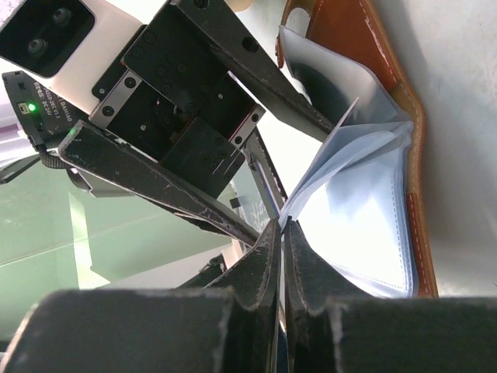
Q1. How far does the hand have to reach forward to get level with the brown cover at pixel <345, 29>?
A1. Roughly 64 millimeters.

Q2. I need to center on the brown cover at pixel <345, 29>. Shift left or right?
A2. Right.

